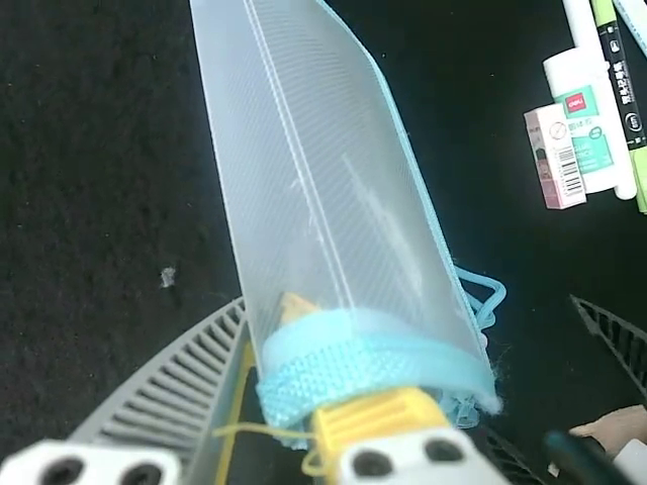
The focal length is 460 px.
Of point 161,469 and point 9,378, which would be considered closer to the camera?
point 161,469

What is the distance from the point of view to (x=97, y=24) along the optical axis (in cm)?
36.8

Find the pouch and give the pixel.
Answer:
(324,202)

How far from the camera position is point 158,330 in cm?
34.5

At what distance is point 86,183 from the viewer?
361 mm

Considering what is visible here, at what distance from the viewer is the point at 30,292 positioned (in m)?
0.36

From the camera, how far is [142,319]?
347 millimetres

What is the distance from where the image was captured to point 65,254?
35.8cm

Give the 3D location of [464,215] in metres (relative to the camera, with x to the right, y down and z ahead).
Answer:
(0.104, -0.020, 0.336)

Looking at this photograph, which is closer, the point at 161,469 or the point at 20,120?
the point at 161,469

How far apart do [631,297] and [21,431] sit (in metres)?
0.46

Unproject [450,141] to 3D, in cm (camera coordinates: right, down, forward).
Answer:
(9.5, -7.5, 33.9)

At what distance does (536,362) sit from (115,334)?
30.9 centimetres

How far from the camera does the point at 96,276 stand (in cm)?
35.4

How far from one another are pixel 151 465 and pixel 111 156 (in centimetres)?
33.7

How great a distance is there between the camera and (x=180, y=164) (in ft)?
1.17

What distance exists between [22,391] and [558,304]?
0.40m
